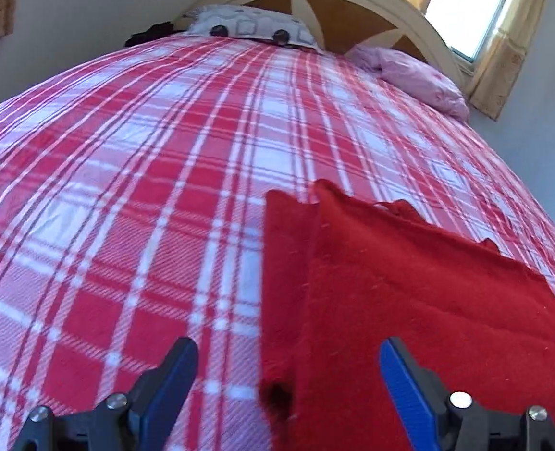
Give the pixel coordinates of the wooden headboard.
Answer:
(344,9)

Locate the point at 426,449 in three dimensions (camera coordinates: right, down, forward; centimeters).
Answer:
(4.0, 5.8, 5.3)

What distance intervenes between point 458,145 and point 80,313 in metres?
0.860

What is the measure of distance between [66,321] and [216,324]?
0.281 ft

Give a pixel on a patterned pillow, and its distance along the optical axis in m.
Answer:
[252, 26], 1.029 m

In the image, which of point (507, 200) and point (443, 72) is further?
point (443, 72)

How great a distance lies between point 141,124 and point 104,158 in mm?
81

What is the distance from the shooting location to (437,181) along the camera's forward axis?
410 mm

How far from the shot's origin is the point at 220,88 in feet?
1.448

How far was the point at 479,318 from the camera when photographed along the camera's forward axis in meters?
0.192

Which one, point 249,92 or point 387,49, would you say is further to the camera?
point 387,49

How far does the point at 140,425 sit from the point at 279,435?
0.260ft

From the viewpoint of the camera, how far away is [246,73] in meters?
0.556

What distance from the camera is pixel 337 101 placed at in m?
0.559

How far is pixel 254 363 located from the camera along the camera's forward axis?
0.139 meters

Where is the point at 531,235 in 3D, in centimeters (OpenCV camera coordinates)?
(50.5, -0.1, 42.7)

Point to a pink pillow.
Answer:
(411, 76)

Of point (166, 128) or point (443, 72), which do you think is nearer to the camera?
point (166, 128)

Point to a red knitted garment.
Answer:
(416, 321)

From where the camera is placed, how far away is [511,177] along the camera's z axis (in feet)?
2.444

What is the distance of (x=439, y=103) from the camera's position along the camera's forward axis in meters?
1.085
